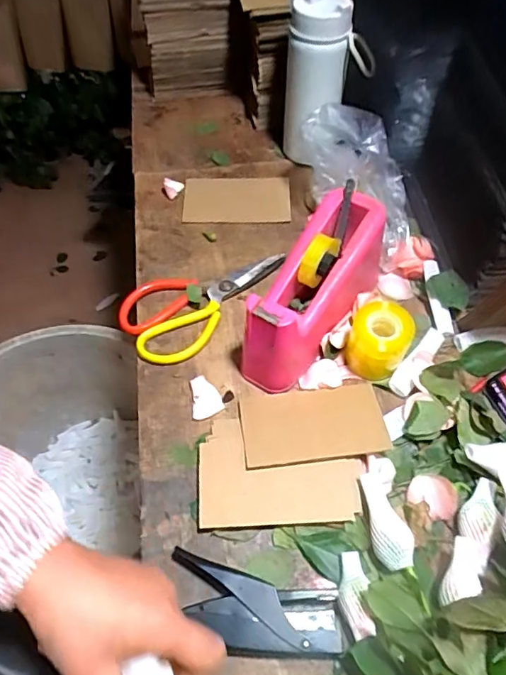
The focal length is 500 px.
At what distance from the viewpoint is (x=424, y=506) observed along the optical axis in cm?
44.8

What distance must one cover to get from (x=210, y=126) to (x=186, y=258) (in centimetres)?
25.1

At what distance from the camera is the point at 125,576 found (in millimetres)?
329

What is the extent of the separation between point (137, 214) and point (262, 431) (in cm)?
34.2

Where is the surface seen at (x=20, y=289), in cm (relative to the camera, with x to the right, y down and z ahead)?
(-71.4, -14.7, 155.5)

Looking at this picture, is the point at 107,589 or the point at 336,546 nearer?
the point at 107,589

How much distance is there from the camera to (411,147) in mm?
651

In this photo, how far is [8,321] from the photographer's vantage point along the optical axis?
1.53 metres

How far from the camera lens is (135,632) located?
1.008ft

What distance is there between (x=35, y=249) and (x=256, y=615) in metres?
1.56

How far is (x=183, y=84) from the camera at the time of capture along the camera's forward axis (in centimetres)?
78.4

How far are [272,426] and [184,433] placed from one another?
8.9 centimetres

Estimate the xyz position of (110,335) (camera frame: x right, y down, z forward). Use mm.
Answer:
(-300, -3, 1058)

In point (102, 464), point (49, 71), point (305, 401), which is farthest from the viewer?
point (49, 71)

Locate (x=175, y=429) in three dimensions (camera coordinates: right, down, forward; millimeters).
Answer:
(-78, 93, 504)

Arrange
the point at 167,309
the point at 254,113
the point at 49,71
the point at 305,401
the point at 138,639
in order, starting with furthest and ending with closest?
the point at 49,71, the point at 254,113, the point at 167,309, the point at 305,401, the point at 138,639

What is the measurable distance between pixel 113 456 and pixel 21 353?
0.35 meters

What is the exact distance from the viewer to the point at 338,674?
38.8 cm

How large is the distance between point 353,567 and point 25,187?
6.199 ft

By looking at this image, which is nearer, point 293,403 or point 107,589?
point 107,589

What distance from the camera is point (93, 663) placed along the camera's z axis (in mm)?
295

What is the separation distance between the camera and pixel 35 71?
1.94m

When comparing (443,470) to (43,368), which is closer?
(443,470)
